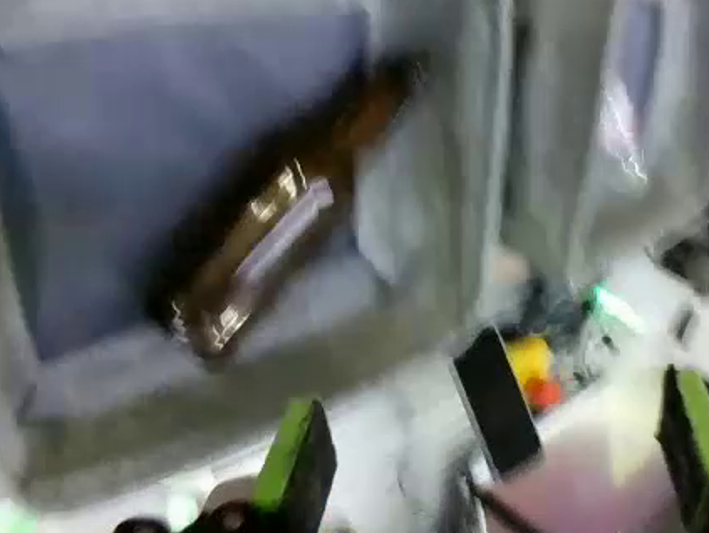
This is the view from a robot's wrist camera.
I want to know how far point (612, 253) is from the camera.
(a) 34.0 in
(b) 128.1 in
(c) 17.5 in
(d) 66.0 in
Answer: (c) 17.5 in
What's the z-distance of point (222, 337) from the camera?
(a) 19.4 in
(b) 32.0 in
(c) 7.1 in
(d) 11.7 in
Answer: (d) 11.7 in
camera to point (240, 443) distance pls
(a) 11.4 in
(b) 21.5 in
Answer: (a) 11.4 in
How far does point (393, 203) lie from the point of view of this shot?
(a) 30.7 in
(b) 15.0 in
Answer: (b) 15.0 in
